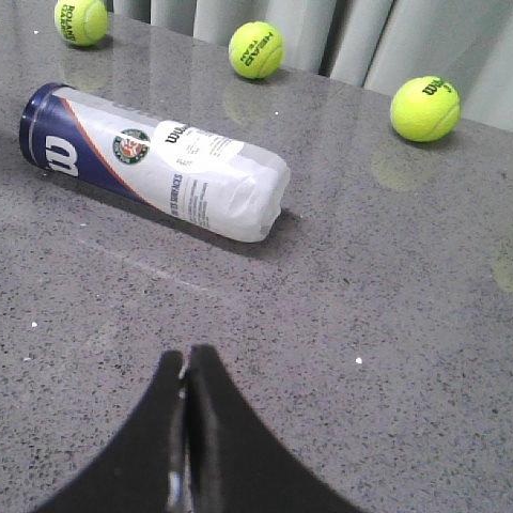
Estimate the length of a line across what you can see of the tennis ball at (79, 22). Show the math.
True span ≈ 6.6 cm
Edge pixels: (55, 22), (107, 22)
Span in pixels = 107 − 55 = 52 px
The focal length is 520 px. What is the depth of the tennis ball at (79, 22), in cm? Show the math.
Depth = focal length × true span ÷ span in pixels = 520 × 6.6 ÷ 52 = 66.0 cm
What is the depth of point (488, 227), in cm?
46.9
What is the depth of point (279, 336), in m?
0.354
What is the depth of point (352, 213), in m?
0.468
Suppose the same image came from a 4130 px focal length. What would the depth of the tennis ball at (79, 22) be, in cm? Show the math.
Depth = focal length × true span ÷ span in pixels = 4130 × 6.6 ÷ 52 = 524.2 cm
